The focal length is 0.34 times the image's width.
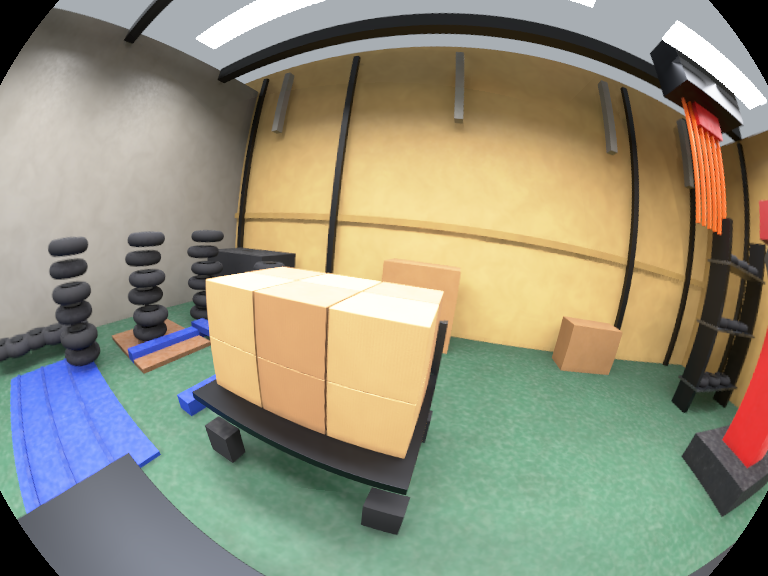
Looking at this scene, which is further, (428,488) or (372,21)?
(372,21)

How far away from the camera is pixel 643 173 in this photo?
229.5cm

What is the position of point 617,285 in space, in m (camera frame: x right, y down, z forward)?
(3.412, -0.037, 2.751)

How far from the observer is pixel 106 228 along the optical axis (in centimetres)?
196.9

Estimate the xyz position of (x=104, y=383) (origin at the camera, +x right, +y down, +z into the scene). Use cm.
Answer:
(-234.2, 80.0, 117.2)

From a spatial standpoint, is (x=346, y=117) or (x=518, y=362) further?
(x=346, y=117)

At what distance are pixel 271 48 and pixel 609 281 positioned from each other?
606.1 centimetres

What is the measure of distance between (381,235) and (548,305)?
2.58m

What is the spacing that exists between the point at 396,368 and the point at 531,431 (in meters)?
1.61

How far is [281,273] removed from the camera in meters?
1.35

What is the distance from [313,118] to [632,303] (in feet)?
19.43

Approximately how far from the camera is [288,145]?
3.87 m

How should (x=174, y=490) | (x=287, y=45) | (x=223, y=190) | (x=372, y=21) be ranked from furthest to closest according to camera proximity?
(x=223, y=190)
(x=287, y=45)
(x=372, y=21)
(x=174, y=490)

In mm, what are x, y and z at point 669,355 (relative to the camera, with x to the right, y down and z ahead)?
(4812, 1138, 2388)

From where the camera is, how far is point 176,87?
224.7cm

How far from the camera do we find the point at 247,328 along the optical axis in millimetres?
968

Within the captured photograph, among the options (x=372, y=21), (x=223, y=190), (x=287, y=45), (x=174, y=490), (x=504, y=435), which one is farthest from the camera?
(x=223, y=190)

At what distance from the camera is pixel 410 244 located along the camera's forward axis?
357.8 centimetres

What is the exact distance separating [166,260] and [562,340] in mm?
5780

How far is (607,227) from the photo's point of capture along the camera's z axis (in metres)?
2.69

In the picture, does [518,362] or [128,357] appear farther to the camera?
[518,362]

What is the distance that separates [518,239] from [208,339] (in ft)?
13.23

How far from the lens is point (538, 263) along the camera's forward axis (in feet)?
10.18
